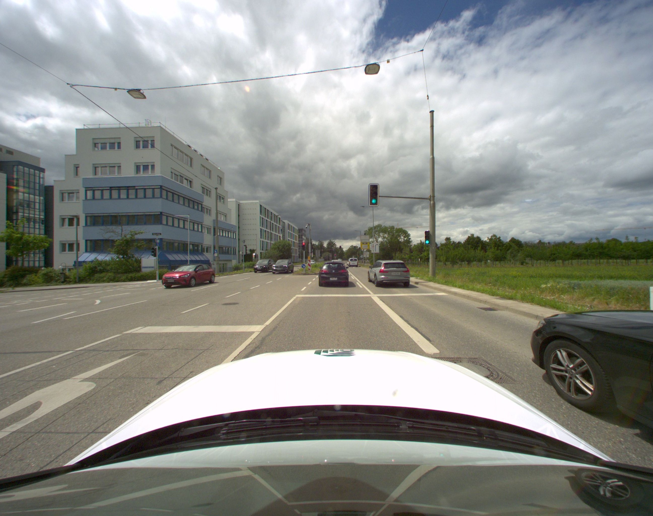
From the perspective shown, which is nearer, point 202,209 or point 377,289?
point 377,289

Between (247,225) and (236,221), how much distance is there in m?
3.13

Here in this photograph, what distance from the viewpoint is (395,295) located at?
33.8 feet

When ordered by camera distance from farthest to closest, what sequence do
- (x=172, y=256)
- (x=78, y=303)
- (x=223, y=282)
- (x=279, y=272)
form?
(x=172, y=256) > (x=279, y=272) > (x=223, y=282) > (x=78, y=303)

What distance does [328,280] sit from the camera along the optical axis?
1293cm

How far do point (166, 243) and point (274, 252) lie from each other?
696 inches

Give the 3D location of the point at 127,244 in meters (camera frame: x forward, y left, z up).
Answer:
(25.74, 21.45, 1.22)

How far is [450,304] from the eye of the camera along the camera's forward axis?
25.9 ft

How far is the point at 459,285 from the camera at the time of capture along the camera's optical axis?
11.5 m

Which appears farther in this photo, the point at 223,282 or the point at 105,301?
the point at 223,282

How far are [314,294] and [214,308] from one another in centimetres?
422

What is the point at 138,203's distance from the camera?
111 feet

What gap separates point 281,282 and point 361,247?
45838mm

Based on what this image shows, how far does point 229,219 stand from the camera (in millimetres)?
56071

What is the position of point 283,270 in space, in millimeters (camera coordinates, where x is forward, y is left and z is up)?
(28097, 5466, -1607)

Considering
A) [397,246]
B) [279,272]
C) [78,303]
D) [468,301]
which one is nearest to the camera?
[468,301]

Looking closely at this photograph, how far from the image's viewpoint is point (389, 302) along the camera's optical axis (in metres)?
8.61

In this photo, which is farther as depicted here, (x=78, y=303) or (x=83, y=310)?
(x=78, y=303)

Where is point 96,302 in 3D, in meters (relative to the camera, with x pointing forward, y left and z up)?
(10.34, 9.91, -1.90)

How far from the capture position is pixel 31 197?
144 feet

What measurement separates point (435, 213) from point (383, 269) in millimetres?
5812

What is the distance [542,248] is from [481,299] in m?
58.0

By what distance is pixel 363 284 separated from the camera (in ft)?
47.6
